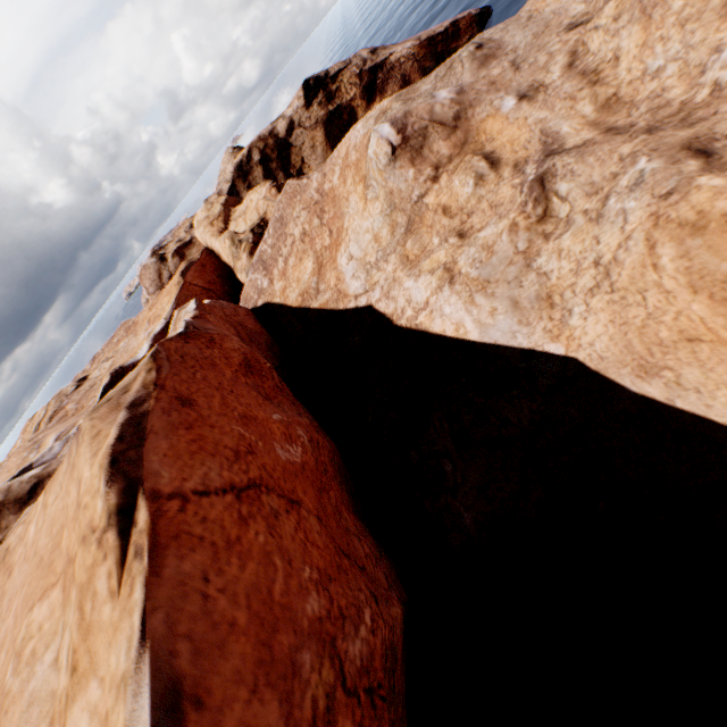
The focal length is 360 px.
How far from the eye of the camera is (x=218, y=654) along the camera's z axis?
151 inches

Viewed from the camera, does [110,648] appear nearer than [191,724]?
No

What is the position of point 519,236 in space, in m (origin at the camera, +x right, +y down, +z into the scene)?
(5.20, -4.22, 12.11)

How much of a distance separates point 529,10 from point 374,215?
1062 centimetres

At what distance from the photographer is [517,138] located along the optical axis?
13.8m

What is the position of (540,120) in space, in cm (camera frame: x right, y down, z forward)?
(643, -884, 1324)

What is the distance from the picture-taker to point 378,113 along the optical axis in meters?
18.9

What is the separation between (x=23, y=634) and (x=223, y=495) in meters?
3.49

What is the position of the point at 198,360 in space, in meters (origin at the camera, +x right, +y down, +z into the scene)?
(-4.22, -0.07, 9.27)

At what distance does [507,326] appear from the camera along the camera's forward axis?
11.6 meters

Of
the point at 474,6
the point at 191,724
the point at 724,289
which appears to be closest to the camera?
the point at 191,724

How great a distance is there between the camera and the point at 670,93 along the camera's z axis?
10.5 m

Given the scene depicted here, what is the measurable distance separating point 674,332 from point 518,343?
3.77 meters

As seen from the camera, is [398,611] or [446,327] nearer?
[398,611]

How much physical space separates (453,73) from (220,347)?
52.3ft

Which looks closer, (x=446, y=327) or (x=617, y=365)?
(x=617, y=365)

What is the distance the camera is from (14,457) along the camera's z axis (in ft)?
88.2

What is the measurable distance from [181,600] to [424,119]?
18030 millimetres

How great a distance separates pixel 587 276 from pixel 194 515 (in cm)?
1074

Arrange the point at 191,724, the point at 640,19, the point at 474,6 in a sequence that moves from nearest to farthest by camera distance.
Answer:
the point at 191,724
the point at 640,19
the point at 474,6

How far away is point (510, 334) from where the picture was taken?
11.5 meters

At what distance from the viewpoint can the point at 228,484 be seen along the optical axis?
20.0 ft

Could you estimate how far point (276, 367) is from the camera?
20219 mm
